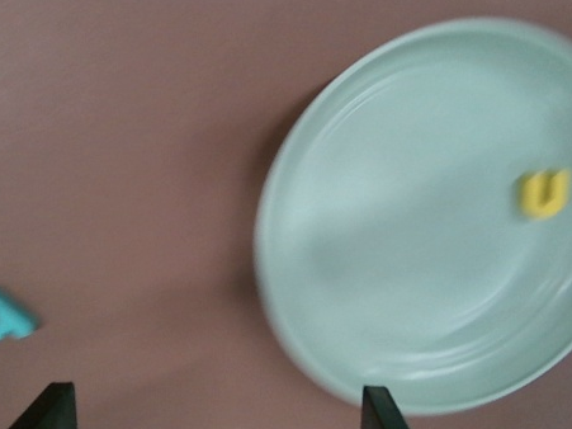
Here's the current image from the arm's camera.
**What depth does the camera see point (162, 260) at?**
24.4 centimetres.

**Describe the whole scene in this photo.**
A pale green plate rests on a brownish-pink surface, with a yellow U-shaped piece on it. Part of a teal object shows at the left edge, and two dark gripper tips poke in at the bottom. The picture is a little blurry.

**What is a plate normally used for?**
A plate is normally used for holding or serving food.

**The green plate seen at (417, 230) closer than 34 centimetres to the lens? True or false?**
True.

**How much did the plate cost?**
The photo doesn't show what the plate cost, so I can't tell.

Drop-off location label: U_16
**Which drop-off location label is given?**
U_16

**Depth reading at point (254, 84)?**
23.2 centimetres.

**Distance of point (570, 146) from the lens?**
26.3 centimetres.

